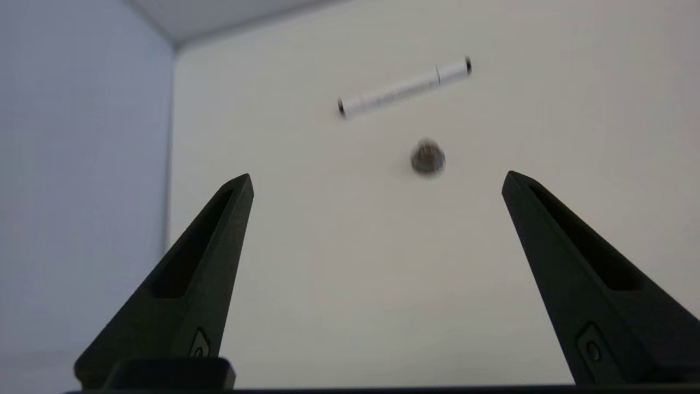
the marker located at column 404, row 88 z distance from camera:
41.8 cm
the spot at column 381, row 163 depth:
40.0 cm
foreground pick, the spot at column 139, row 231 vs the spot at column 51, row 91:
the spot at column 51, row 91
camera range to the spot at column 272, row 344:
37.3 cm
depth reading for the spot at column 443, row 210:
36.8 cm
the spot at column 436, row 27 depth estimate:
43.1 cm
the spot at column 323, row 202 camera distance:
40.4 cm
